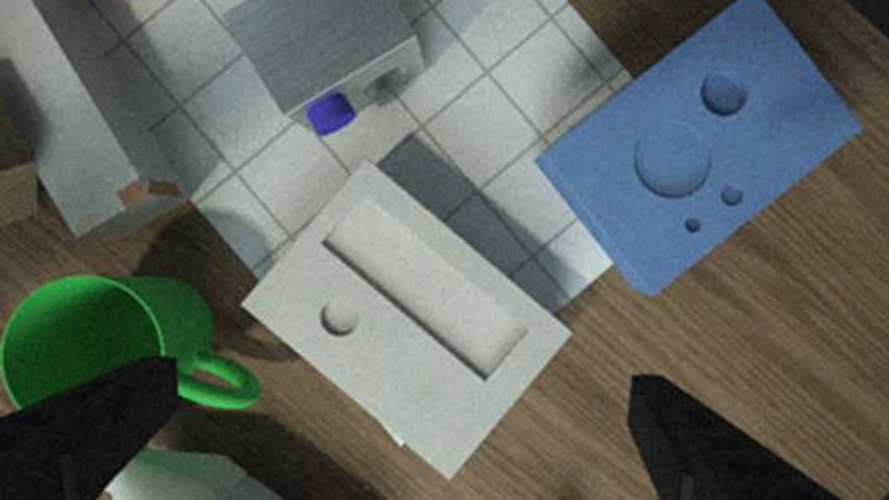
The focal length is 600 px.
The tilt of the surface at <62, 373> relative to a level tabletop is 85°.
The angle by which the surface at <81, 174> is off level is 0°.
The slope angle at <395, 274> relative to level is 0°.
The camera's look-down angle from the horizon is 87°.
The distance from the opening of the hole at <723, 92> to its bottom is 1cm.
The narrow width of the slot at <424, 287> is 4cm.
